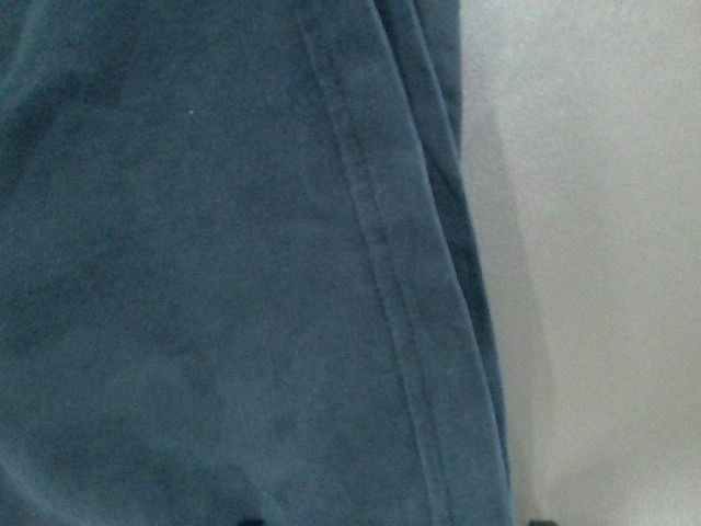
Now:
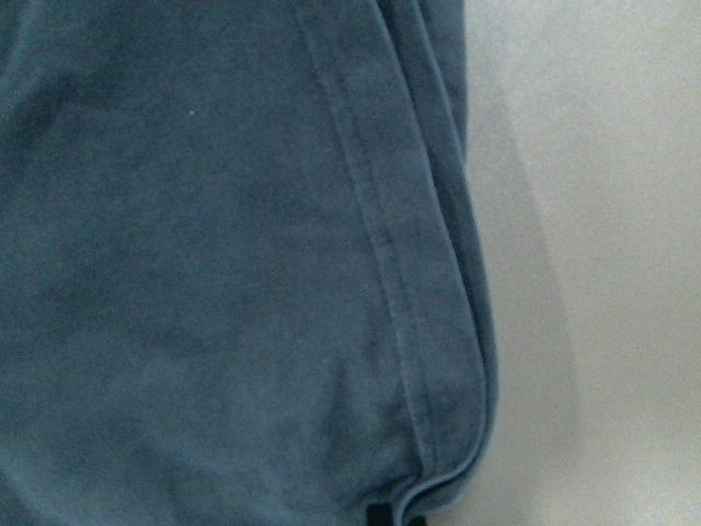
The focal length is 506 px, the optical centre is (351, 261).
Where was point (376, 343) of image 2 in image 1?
[374, 341]
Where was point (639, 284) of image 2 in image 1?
[636, 285]
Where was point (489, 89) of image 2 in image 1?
[487, 92]
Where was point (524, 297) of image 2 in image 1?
[521, 297]
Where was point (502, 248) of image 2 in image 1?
[500, 248]
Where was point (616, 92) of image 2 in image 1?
[613, 95]
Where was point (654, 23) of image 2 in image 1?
[651, 28]
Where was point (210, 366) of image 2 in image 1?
[211, 362]
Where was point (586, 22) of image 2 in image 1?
[583, 27]
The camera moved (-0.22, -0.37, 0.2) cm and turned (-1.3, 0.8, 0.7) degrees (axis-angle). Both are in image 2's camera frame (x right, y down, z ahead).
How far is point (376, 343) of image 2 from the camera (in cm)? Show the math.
In image 1: (374, 341)
Lens distortion: small
Corrected for the turn = (374, 341) rotated by (1.3, -0.8, -0.7) degrees = (368, 329)
Disparity in y = 329 - 343 = -14 px
Pixels from centre = 329 - 261 = 68 px
Depth = (focal length * move down - pixels from centre * move ahead) / disparity = (506 * (-0.37) - 68 * 0.2) / (-14) = (-187.22 - 13.6) / (-14) = -200.82 / (-14) = 14.3 cm
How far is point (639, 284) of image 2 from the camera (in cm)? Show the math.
In image 1: (636, 285)
Lens distortion: small
Corrected for the turn = (636, 285) rotated by (1.3, -0.8, -0.7) degrees = (627, 270)
Disparity in y = 270 - 284 = -14 px
Pixels from centre = 270 - 261 = 9 px
Depth = (focal length * move down - pixels from centre * move ahead) / disparity = (506 * (-0.37) - 9 * 0.2) / (-14) = (-187.22 - 1.8) / (-14) = -189.02 / (-14) = 13.5 cm
